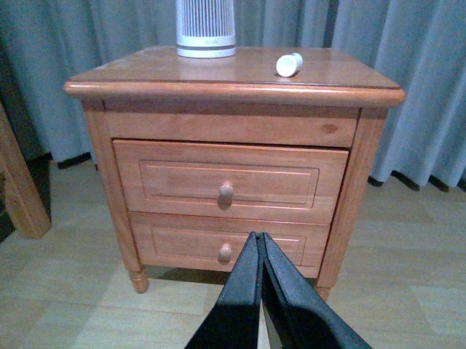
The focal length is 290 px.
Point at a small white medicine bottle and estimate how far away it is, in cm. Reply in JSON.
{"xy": [288, 63], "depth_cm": 42.6}
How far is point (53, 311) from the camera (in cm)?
65.3
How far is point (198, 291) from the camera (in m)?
0.698
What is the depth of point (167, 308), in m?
0.659
